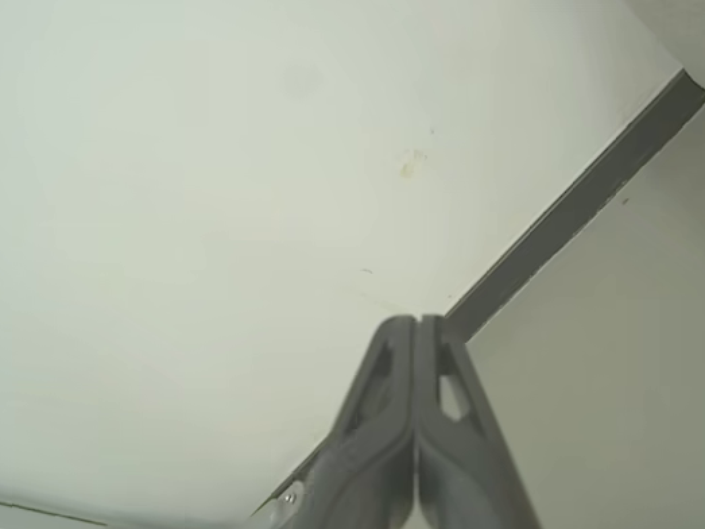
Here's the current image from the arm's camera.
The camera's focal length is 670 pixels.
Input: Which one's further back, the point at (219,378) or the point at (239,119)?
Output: The point at (219,378)
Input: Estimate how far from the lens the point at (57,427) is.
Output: 32.0 inches
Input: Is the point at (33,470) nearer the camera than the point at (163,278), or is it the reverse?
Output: The point at (163,278)
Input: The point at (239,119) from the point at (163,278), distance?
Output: 7.6 inches
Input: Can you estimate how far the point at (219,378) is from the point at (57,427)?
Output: 8.0 inches
